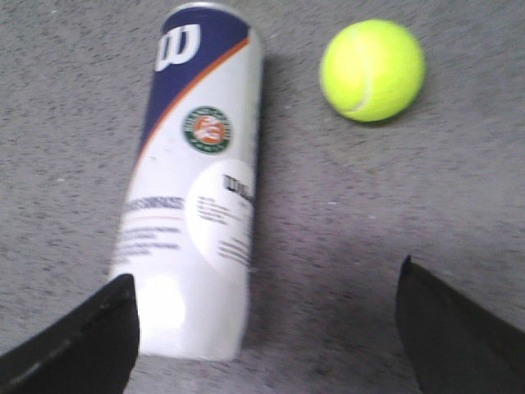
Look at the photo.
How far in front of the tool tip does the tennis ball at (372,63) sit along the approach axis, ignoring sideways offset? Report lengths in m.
Approximately 0.165 m.
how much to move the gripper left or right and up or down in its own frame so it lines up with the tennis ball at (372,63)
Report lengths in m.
Right: 0.066 m, then up: 0.054 m.
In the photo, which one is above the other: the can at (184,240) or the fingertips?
The can at (184,240).
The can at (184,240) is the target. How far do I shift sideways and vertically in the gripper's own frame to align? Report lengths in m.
Left: 0.041 m, then down: 0.023 m.
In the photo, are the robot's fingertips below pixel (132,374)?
No.
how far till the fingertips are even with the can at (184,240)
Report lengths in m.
Approximately 0.079 m.
